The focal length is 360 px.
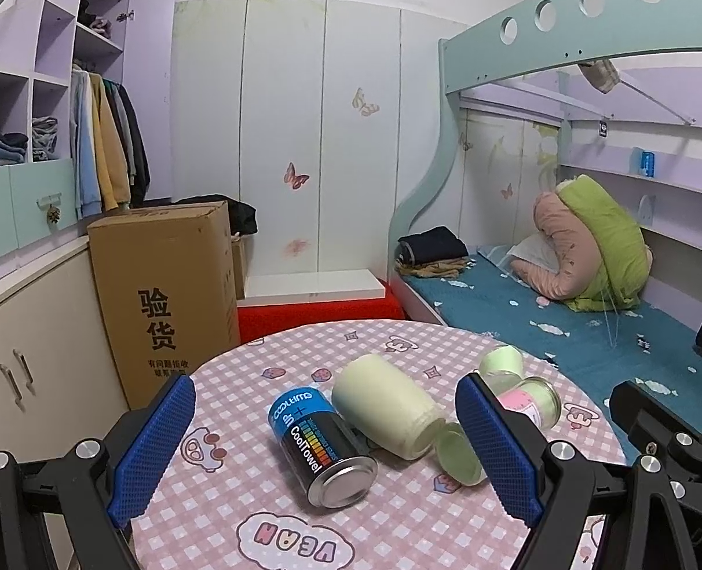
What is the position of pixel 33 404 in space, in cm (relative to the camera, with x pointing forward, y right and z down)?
(56.4, -76.1, 30.0)

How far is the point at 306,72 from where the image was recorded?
1489mm

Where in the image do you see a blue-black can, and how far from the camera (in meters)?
[323, 448], 0.265 meters

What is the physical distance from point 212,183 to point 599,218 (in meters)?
1.825

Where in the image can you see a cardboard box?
(166, 298)

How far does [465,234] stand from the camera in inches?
76.91

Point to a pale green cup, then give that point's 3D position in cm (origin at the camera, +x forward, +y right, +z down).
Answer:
(391, 410), at (32.0, 4.0, 11.9)

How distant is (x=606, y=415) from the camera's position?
71.0 cm

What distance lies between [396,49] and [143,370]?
1.855 meters

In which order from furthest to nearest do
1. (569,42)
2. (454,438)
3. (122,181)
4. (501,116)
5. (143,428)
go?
(501,116), (122,181), (569,42), (454,438), (143,428)

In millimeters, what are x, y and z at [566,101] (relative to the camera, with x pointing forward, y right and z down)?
(1368, 1100, -906)

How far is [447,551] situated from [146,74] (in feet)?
6.152

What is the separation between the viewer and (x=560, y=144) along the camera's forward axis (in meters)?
1.852

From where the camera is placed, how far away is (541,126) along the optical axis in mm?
1808

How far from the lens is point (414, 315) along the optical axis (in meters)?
1.566

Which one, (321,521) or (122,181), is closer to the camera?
(321,521)

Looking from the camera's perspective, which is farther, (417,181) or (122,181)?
(417,181)

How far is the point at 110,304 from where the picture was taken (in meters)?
0.981

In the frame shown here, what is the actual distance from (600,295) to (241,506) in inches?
61.18

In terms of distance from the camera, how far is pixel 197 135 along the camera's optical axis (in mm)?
1482
